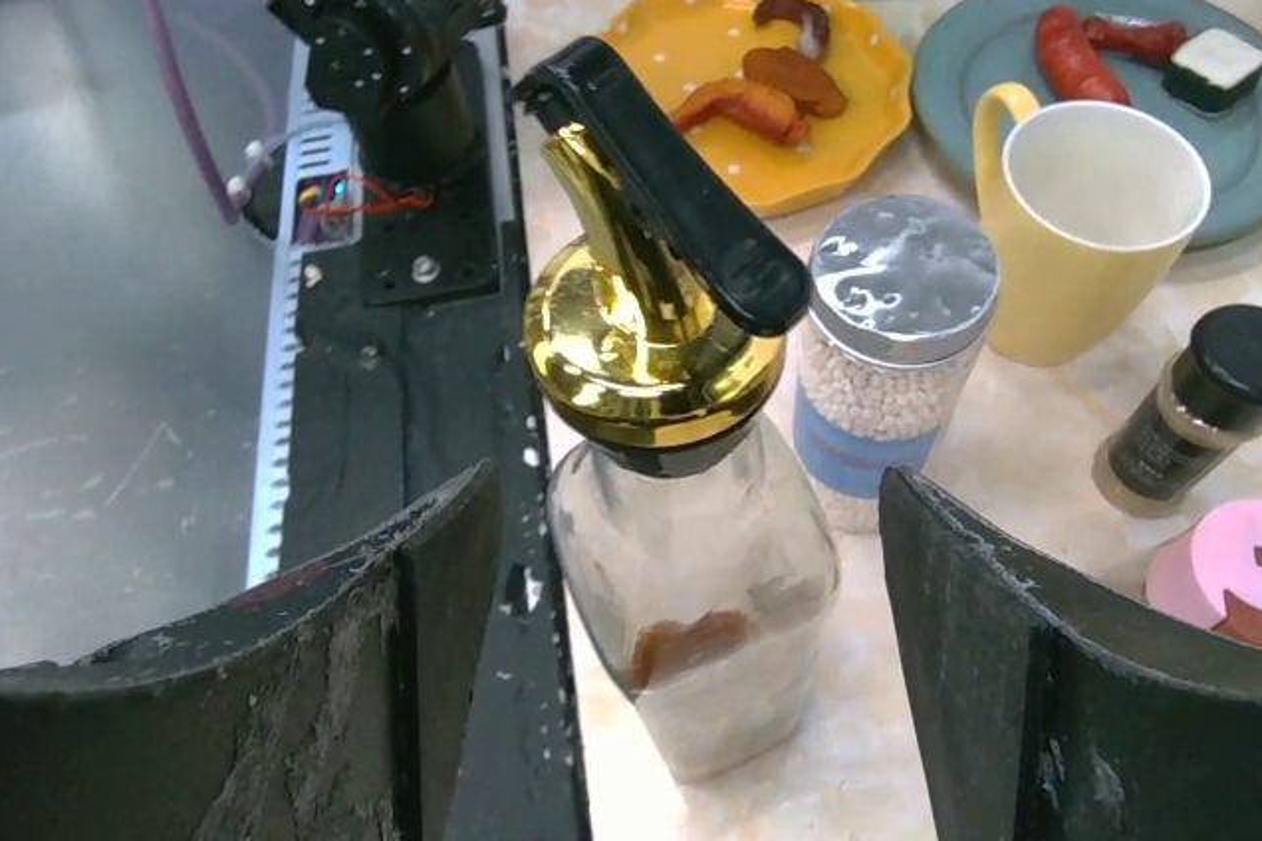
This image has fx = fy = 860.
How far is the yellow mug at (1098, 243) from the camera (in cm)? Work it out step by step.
Physical size ≈ 10.1 cm
Opposite edges: (1087, 101), (1106, 336)
Size in pixels = sqrt((1106 - 1087)^2 + (336 - 101)^2) = 236 px
Distance from the camera = focal length * physical size / size in pixels = 860 * 10.1 / 236 = 36.8 cm
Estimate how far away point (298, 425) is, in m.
0.398
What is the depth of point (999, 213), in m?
0.350
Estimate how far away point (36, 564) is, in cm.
36.8
